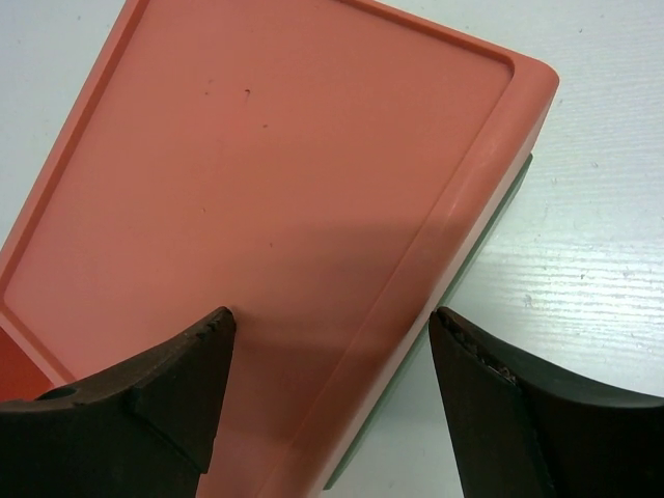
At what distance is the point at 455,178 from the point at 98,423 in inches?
4.48

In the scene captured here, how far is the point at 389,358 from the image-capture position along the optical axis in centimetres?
13.5

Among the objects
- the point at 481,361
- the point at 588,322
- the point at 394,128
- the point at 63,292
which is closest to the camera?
the point at 481,361

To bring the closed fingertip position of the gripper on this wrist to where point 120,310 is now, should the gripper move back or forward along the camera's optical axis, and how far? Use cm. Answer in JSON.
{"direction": "forward", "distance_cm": 2.4}

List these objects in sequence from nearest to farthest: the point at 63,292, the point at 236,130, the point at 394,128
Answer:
the point at 394,128
the point at 236,130
the point at 63,292

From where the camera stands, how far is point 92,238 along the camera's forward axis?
0.18 m

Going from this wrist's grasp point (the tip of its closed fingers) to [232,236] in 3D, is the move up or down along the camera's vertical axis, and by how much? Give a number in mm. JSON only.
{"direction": "up", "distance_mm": 29}

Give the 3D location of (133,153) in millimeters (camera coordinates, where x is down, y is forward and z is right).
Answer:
(-44, 179, -90)

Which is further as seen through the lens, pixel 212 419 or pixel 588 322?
pixel 588 322

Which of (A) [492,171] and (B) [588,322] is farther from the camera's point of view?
(B) [588,322]

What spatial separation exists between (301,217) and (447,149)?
56 mm

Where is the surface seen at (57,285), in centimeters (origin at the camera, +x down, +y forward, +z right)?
(1.6, 18.6, -12.9)

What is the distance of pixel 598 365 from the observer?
0.23 m

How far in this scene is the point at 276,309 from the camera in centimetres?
14.7

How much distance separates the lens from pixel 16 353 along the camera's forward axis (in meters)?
0.23

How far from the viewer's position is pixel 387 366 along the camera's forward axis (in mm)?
137

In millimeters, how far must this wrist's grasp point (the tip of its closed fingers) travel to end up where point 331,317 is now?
9

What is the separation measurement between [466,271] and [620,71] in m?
0.15

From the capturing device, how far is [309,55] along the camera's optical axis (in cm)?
15.5

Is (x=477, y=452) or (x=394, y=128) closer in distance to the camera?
(x=477, y=452)

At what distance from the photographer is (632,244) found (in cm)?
23.3

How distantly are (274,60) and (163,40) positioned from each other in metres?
0.06

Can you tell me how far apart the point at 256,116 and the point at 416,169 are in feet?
0.22

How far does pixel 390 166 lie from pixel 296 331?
0.07 m

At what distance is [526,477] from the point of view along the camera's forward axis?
7.5 cm

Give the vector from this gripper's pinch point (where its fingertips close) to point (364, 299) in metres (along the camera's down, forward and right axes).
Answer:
(-0.007, -0.011, 0.011)

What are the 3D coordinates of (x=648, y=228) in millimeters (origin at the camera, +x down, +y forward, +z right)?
(-13, 232, 179)
